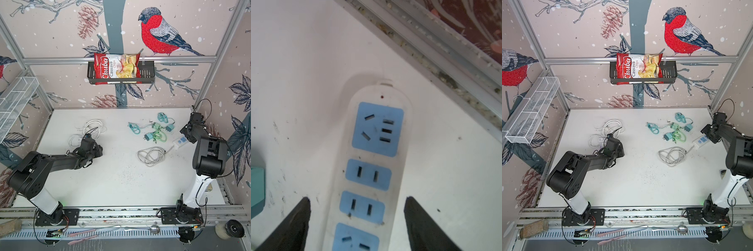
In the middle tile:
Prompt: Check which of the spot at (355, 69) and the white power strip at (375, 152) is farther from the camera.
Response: the spot at (355, 69)

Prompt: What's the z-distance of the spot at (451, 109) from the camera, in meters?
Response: 0.132 m

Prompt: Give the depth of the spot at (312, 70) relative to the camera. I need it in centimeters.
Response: 14.1 cm

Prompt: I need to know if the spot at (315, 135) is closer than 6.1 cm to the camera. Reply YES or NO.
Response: NO

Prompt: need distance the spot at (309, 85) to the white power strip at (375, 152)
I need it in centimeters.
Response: 9.7 cm

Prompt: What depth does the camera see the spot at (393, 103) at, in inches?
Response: 4.2 in

